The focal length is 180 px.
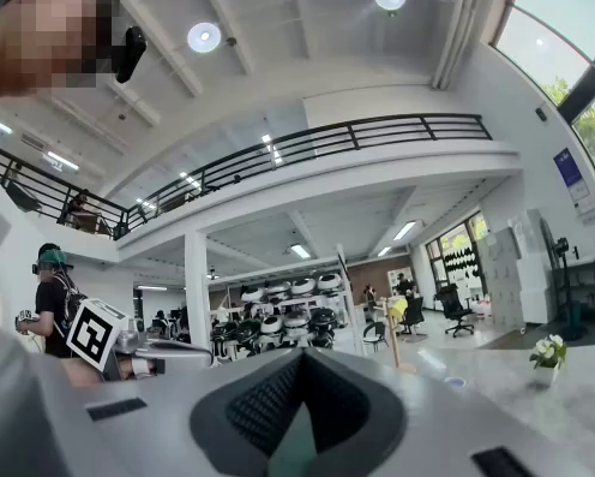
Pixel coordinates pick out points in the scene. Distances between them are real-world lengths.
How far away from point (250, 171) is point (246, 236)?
4.580ft

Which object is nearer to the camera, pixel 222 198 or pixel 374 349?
pixel 222 198

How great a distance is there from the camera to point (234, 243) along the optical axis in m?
4.087

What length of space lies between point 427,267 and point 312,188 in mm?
4905

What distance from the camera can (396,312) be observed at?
0.715 metres

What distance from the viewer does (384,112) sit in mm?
2802

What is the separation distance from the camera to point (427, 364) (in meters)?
0.608

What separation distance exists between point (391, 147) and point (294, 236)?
2.694 meters

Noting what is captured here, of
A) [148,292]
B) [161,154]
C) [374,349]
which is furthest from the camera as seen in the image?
[148,292]

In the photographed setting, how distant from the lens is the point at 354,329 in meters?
1.788

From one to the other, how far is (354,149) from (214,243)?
3.255 metres

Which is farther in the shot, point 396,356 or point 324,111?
point 324,111

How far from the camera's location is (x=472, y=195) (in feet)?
9.573

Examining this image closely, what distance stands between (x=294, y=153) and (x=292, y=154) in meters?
0.042

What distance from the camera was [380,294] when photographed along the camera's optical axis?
5.168 m

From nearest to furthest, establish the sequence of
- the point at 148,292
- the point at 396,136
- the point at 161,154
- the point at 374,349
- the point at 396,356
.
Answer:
the point at 396,356, the point at 396,136, the point at 374,349, the point at 161,154, the point at 148,292

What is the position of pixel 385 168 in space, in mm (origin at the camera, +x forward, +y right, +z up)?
(2114, 1112, 914)

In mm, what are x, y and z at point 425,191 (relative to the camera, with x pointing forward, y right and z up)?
(2895, 2355, 927)

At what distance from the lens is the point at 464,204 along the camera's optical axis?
3223 mm

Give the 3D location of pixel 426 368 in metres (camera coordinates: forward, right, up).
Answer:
(0.584, 0.590, -0.585)

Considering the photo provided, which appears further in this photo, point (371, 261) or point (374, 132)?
point (371, 261)

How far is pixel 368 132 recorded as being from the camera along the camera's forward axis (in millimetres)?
2588

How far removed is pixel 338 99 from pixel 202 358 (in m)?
4.254
